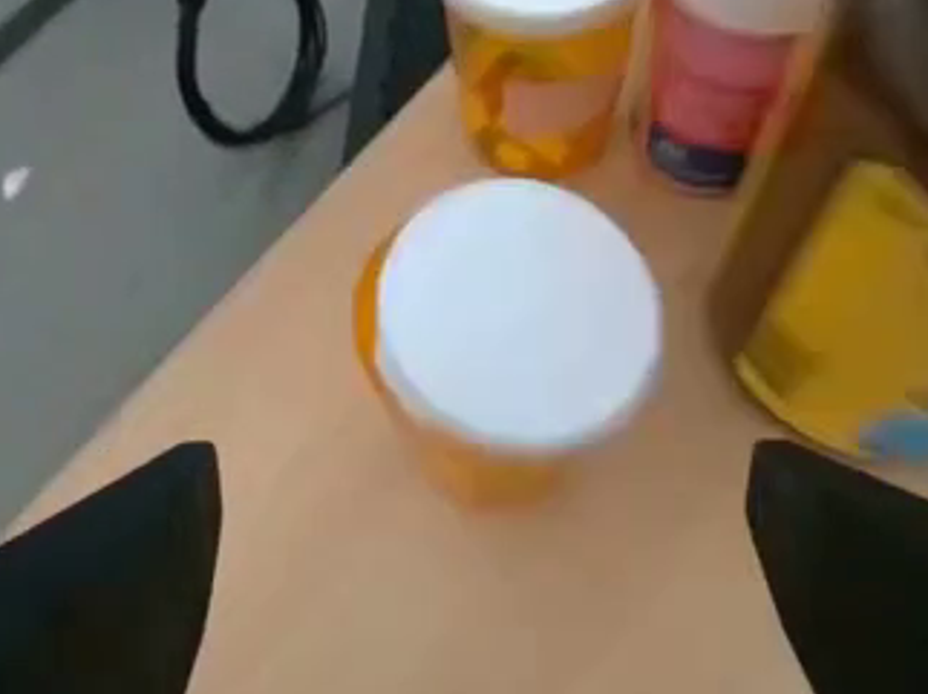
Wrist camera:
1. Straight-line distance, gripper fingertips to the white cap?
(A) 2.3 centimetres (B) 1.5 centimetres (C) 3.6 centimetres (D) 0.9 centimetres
C
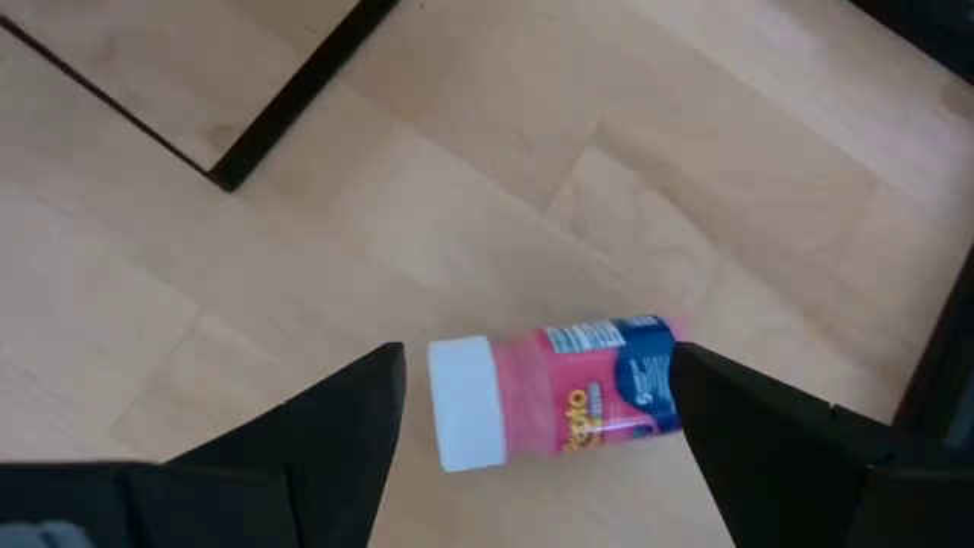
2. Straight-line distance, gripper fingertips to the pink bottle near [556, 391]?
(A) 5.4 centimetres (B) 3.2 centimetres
B
